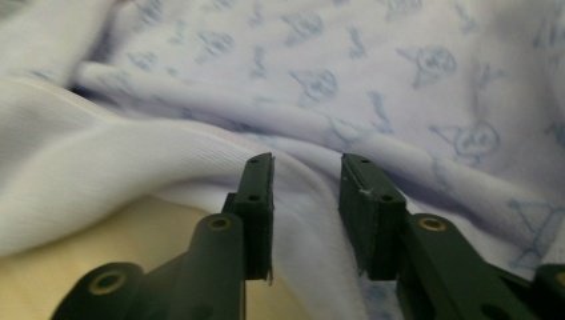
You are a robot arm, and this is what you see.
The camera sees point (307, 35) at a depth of 18.6 centimetres.
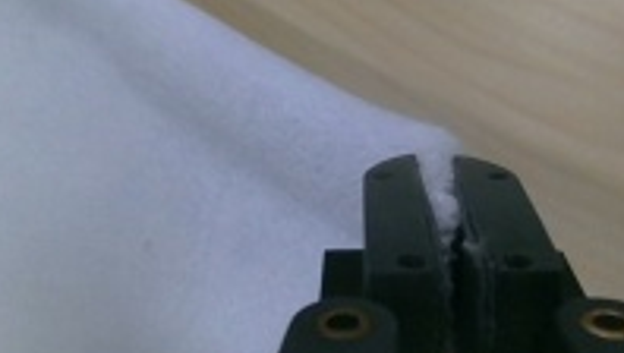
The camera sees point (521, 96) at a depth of 24.1 centimetres.
